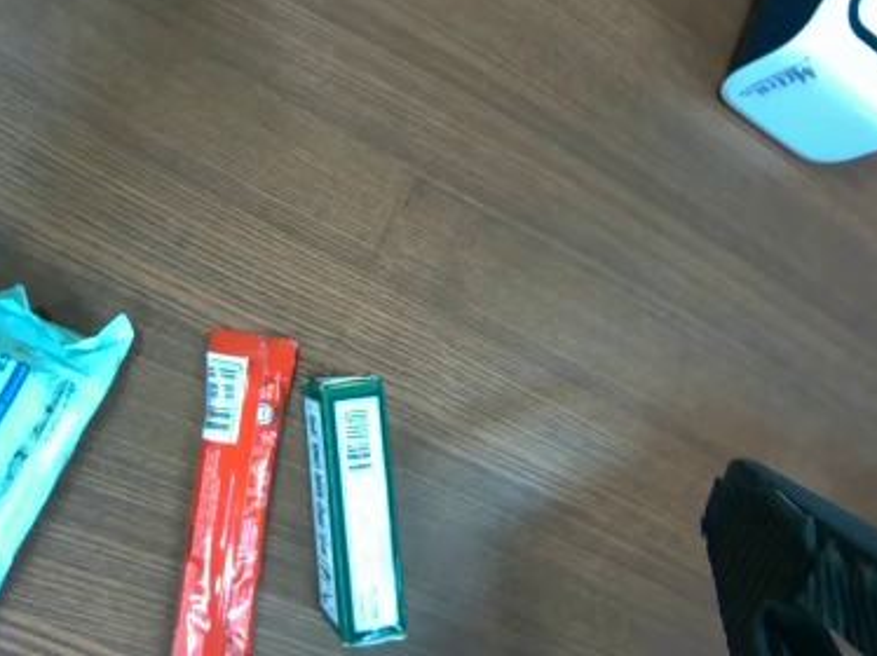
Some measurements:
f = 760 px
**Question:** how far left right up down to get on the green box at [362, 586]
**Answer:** 0.010 m right and 0.162 m down

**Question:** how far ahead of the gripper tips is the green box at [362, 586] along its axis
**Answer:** ~0.119 m

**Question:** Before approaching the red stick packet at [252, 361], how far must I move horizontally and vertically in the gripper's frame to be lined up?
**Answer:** 0.032 m left and 0.102 m down

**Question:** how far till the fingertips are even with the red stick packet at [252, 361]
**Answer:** ~0.174 m

